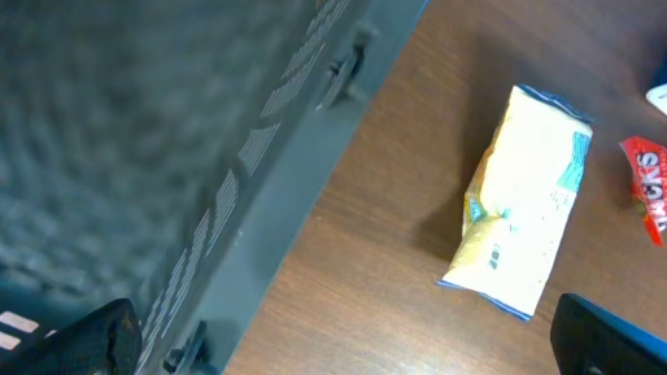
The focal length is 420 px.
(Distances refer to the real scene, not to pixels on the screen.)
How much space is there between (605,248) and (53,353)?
0.533 metres

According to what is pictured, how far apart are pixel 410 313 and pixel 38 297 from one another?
33.3cm

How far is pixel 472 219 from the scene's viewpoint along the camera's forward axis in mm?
418

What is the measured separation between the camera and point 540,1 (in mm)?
435

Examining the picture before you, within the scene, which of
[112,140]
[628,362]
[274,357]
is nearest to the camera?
[628,362]

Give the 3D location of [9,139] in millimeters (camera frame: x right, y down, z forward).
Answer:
(-264, -39, 349)

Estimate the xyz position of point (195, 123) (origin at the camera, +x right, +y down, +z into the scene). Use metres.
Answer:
(-0.120, -0.056, 0.370)

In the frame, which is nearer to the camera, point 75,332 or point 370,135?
point 75,332

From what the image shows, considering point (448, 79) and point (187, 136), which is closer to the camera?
point (187, 136)

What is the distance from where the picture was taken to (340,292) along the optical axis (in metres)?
0.418

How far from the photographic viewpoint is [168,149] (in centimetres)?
36.8

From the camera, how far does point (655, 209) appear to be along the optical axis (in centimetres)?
41.7

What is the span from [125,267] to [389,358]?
10.45 inches

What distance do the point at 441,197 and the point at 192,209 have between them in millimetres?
241

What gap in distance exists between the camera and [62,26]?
35.0 cm

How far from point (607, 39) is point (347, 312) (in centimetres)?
41.3

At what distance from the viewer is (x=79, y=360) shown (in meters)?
0.078

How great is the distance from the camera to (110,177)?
1.189ft

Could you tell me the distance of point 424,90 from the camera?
420 millimetres

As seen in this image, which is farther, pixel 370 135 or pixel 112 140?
pixel 370 135

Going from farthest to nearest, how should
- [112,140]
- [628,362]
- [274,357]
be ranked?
[274,357] → [112,140] → [628,362]

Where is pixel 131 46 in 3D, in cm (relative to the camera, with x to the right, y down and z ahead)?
(-17.2, -12.1, 35.8)

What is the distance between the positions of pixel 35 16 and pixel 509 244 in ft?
1.511
